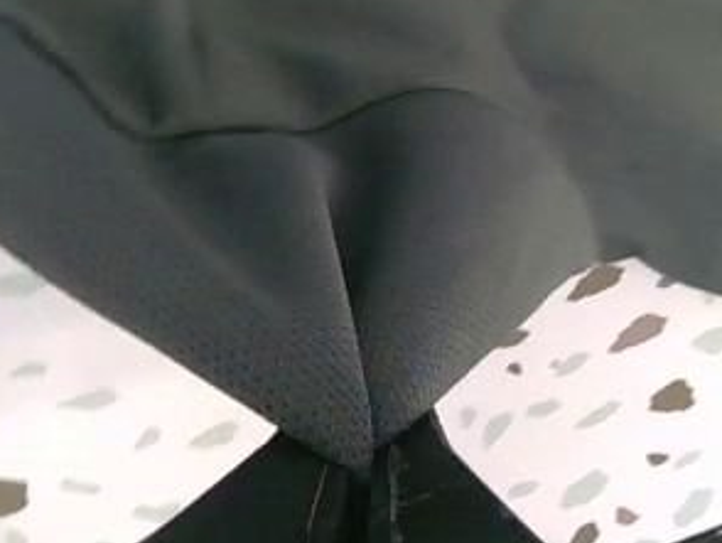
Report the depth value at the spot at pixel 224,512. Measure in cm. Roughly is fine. 9 cm.
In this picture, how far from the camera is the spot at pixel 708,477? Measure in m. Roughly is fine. 0.37 m.
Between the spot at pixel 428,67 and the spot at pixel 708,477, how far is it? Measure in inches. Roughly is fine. 9 in.
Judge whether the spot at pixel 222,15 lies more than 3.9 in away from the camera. Yes.
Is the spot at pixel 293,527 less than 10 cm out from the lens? Yes.
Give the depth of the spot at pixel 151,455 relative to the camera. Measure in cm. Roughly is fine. 28 cm.
